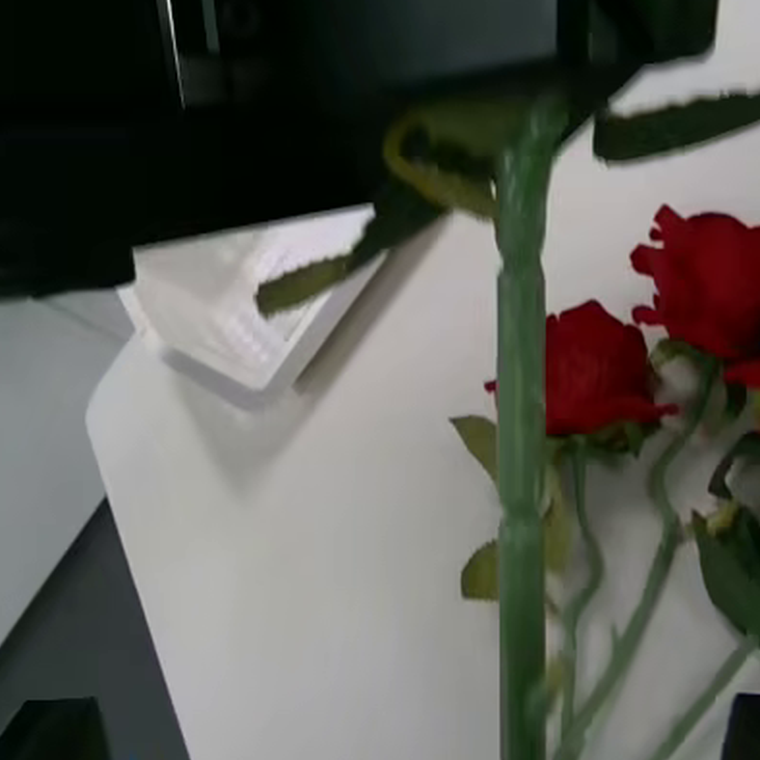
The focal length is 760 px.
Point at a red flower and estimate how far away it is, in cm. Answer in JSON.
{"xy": [714, 284], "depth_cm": 32.1}
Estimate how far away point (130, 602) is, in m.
2.170
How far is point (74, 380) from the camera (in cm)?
235.4
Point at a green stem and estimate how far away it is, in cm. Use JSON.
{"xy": [620, 660], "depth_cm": 33.0}
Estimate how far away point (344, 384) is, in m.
0.581
